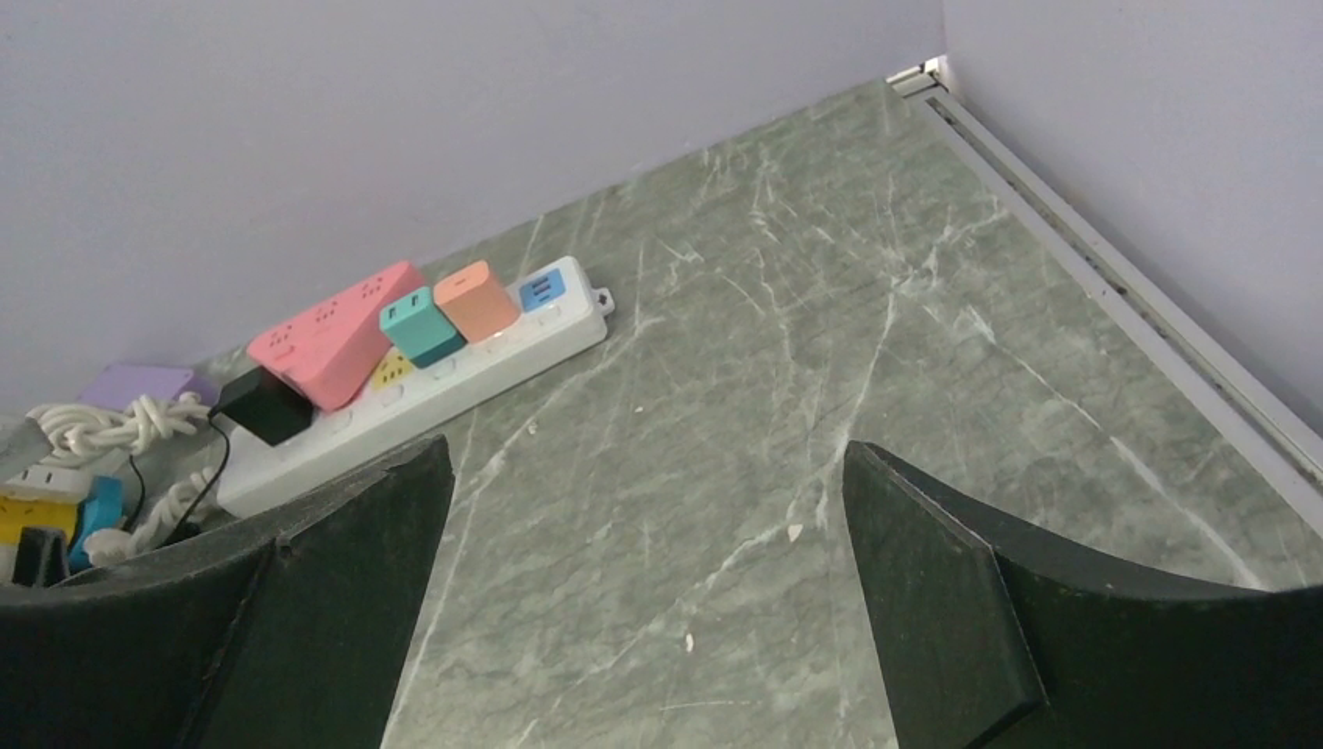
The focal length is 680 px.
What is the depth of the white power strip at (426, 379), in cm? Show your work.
Actual size ≈ 30.8 cm
Edge pixels: (217, 488), (598, 290)
Size in the image = √((598 − 217)² + (488 − 290)²) = 429 px
Distance = focal length × actual size ÷ size in the image = 680 × 30.8 ÷ 429 = 48.8 cm
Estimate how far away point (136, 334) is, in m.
0.655
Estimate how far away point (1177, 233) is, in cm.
36.9
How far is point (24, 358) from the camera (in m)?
0.654
